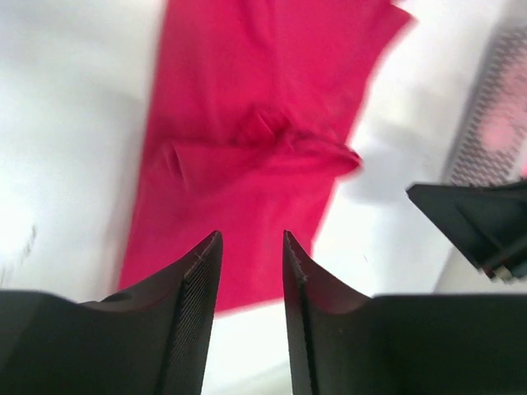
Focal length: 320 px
Distance from the fingertips to the cloth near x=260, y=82: 0.146 m.
